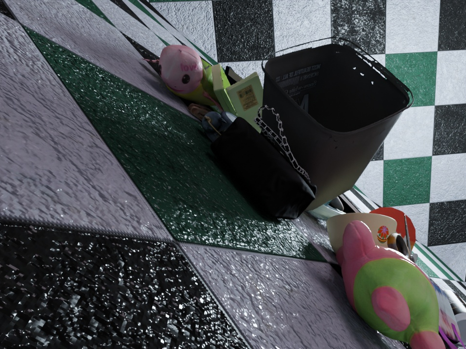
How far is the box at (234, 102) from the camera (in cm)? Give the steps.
Edge pixels: (255, 72), (255, 129)
True size ≈ 11.4 cm
Size in pixels = 129 - 72 = 57 px
Focal length ≈ 450 px
Distance = focal length × true size / size in pixels = 450 × 11.4 / 57 = 90.0 cm
